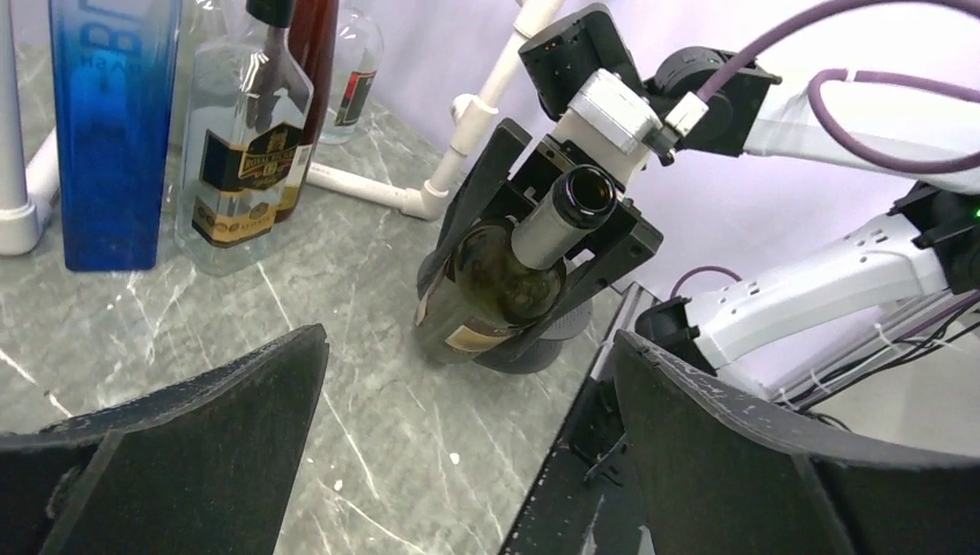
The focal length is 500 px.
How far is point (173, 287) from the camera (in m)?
0.424
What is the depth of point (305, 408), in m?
0.134
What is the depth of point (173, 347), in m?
0.390
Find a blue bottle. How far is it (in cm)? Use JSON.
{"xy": [113, 35], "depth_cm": 28.6}
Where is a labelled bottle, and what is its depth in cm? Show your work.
Position in the image: (498, 283)
Endpoints: (469, 231), (559, 293)
Span in pixels = √((559 - 469)² + (293 - 231)²) = 109 px
Real span ≈ 6.8 cm
Distance = focal length · real span / span in pixels = 500 · 6.8 / 109 = 31.2 cm
